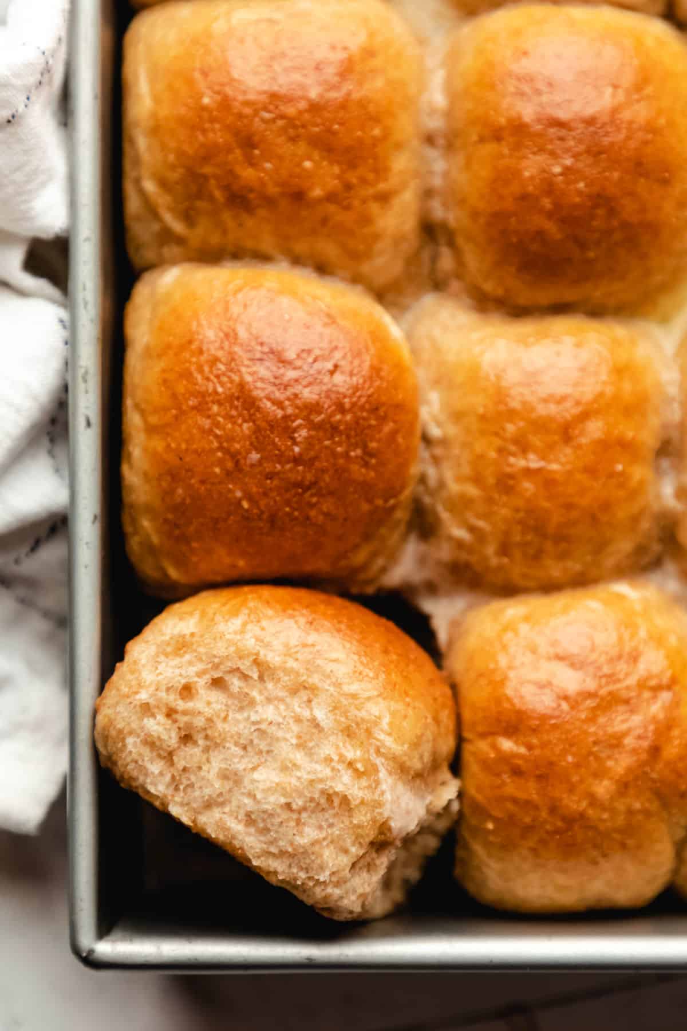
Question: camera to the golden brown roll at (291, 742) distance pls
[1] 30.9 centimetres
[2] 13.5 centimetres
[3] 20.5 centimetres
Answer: [1] 30.9 centimetres

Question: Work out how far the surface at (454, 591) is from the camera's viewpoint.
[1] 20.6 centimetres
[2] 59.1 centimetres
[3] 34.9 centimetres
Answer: [3] 34.9 centimetres

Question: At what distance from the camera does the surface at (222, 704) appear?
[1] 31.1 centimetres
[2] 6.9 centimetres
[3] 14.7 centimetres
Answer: [1] 31.1 centimetres

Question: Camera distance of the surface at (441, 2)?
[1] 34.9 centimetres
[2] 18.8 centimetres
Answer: [1] 34.9 centimetres

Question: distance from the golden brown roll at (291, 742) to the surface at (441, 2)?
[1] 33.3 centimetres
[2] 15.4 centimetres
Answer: [2] 15.4 centimetres

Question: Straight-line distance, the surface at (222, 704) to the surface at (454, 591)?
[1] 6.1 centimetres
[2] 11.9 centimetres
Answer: [1] 6.1 centimetres

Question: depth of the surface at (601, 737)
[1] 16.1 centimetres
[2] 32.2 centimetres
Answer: [2] 32.2 centimetres

